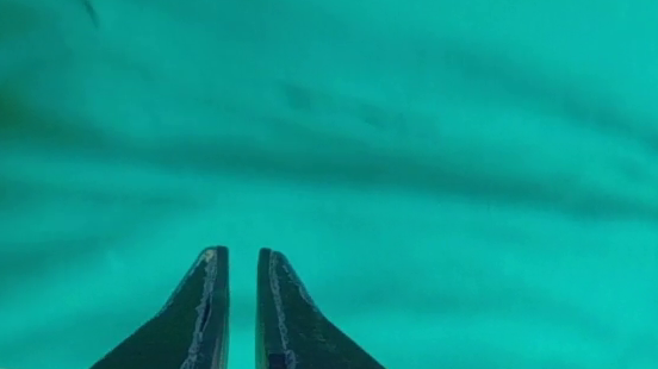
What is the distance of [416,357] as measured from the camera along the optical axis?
305mm

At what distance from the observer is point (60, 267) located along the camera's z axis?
0.719ft

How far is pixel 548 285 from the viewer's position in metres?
0.32

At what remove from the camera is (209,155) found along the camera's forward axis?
0.745 ft

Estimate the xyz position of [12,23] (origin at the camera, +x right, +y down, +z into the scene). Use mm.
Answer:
(-79, -40, 186)

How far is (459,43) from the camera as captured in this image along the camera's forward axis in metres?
0.24

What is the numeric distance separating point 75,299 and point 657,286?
0.846 ft

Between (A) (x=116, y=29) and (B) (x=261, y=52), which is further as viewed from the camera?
(B) (x=261, y=52)

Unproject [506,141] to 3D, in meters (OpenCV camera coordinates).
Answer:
(0.060, -0.015, 0.274)

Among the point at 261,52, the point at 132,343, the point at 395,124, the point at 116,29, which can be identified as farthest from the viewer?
the point at 395,124

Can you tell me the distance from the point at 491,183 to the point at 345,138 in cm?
6.3

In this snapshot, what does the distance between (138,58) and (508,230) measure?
156 millimetres

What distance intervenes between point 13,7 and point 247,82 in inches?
2.69

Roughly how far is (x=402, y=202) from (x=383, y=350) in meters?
0.06

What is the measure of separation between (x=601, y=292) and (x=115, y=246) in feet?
0.70

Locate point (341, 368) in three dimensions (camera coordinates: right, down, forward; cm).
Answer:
(0.1, 2.1, 9.0)

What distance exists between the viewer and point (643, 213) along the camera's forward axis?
33.2 centimetres

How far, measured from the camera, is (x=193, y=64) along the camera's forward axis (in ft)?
0.70

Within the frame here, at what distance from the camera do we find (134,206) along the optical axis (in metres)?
0.22

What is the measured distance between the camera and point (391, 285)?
0.28m

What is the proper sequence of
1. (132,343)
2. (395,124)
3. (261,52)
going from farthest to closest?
(395,124), (261,52), (132,343)

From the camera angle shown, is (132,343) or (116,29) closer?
(132,343)
